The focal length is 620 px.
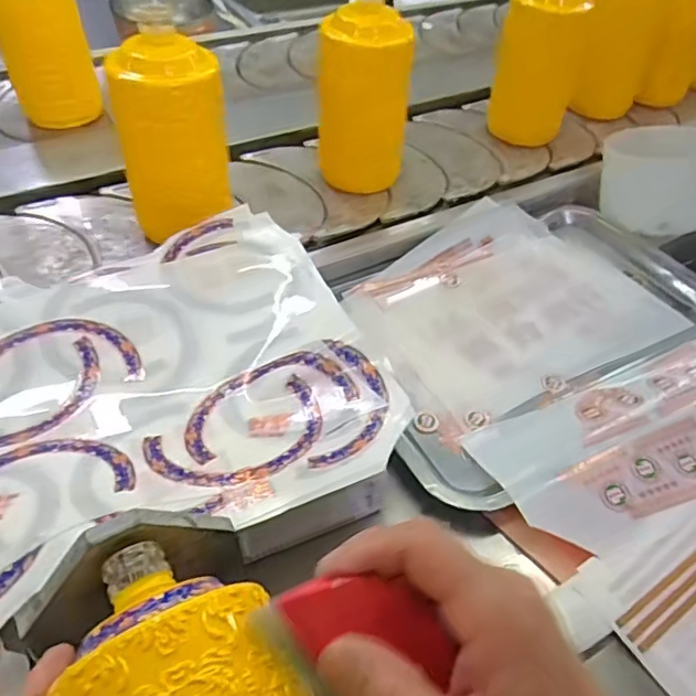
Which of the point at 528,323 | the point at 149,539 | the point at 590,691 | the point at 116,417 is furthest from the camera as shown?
the point at 528,323

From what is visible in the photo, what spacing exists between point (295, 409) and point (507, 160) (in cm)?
46.2

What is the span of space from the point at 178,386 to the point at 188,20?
0.742 m

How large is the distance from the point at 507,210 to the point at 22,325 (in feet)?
1.480

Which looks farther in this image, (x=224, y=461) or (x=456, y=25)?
(x=456, y=25)

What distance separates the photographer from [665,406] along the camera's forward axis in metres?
0.460

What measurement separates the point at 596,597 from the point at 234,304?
0.318m

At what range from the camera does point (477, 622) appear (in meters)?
0.199

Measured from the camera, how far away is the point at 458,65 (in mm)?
1007

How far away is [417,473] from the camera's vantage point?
0.415 metres

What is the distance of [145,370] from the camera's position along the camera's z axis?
1.446 feet

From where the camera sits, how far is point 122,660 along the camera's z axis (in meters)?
0.212

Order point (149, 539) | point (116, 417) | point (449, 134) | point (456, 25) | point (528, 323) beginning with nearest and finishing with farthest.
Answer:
point (149, 539)
point (116, 417)
point (528, 323)
point (449, 134)
point (456, 25)

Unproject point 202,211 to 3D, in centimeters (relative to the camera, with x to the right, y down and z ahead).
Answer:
(-12.8, -12.1, 55.5)

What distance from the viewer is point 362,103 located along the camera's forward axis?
0.599m

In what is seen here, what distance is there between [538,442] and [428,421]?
81 millimetres

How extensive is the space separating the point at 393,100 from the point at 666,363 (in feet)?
1.142

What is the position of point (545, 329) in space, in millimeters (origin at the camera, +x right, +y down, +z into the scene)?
(177, -17, 548)

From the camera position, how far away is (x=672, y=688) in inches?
12.96

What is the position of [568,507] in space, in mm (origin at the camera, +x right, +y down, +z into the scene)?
(144, 104, 396)

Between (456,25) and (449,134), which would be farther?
(456,25)

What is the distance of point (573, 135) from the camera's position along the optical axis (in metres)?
0.762

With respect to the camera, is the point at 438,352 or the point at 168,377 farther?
the point at 438,352
